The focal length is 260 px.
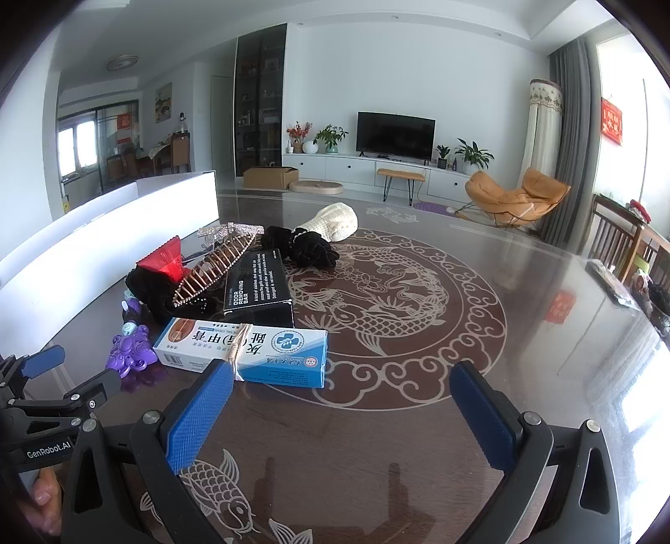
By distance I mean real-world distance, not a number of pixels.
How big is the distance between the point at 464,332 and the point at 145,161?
4.904m

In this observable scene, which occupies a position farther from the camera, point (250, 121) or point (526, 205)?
point (250, 121)

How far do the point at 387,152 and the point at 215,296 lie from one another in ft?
9.823

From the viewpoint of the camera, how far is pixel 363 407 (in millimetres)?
170

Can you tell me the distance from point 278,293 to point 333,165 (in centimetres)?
297.4

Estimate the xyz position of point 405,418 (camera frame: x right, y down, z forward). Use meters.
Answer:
(0.047, 0.093, 0.162)

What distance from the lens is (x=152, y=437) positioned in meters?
0.050

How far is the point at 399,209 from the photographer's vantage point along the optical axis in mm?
575

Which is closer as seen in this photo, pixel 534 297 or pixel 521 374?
pixel 521 374

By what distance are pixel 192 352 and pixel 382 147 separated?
121.70 inches

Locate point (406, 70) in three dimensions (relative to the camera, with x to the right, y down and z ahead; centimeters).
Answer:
(78.4, -250.3, 210.9)

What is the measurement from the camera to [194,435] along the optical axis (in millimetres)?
66

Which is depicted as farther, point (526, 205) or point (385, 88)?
point (385, 88)

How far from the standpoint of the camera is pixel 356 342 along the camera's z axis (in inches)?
8.79

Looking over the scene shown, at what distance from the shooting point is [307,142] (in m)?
2.829

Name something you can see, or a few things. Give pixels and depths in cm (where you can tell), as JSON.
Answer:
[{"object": "rhinestone hair clip", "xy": [214, 268], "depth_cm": 24.1}, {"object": "red packet", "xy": [163, 257], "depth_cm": 18.6}, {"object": "long white tray wall", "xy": [105, 251]}, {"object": "black box", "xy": [258, 289], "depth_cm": 22.3}, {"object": "blue-and-white medicine box", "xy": [247, 350], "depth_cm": 17.5}, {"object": "purple butterfly toy wand", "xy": [132, 350], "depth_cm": 16.5}]

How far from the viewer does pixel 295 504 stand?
0.356 feet

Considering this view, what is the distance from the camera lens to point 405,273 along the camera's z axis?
1.069 feet
